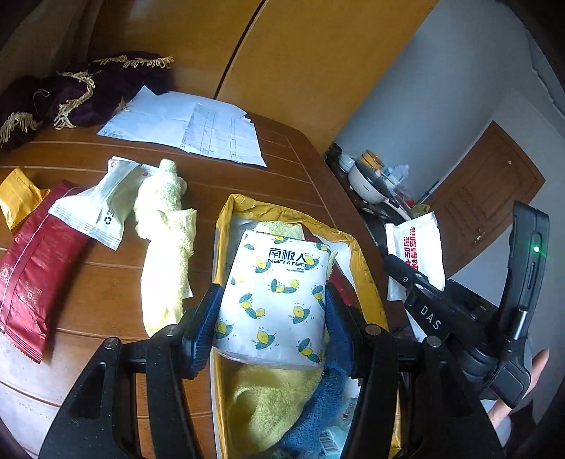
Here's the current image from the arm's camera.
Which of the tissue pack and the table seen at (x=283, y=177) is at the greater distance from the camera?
The table.
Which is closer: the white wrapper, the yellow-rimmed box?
The white wrapper.
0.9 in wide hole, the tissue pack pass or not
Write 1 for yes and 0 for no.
0
